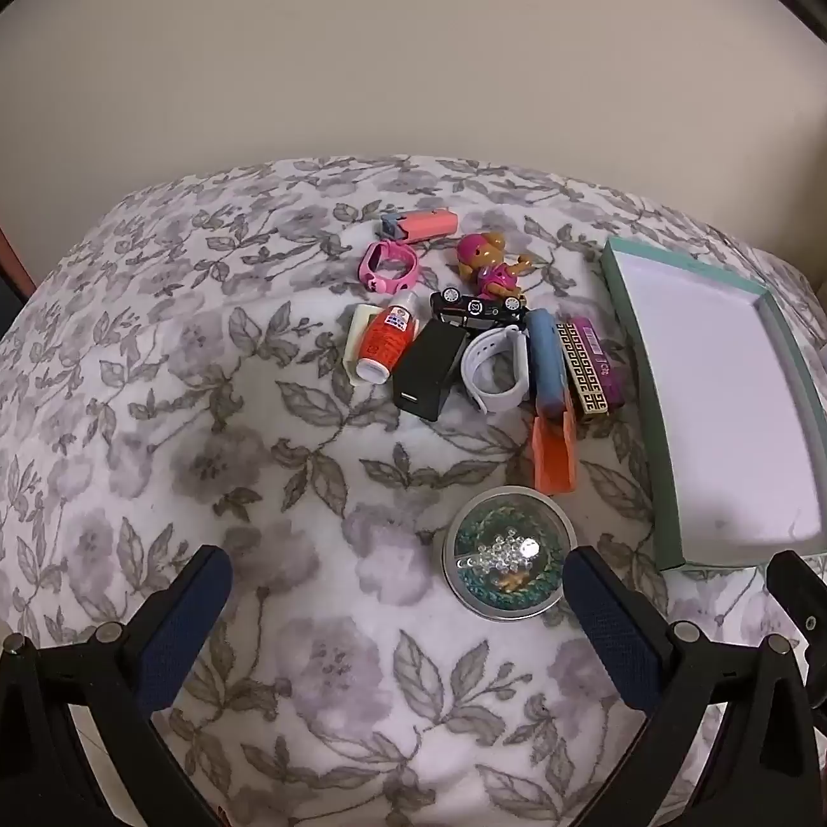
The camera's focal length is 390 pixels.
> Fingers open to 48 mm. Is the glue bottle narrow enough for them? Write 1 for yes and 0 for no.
1
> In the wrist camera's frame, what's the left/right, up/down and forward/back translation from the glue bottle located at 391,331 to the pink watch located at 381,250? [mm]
11 mm left, 106 mm up, 94 mm forward
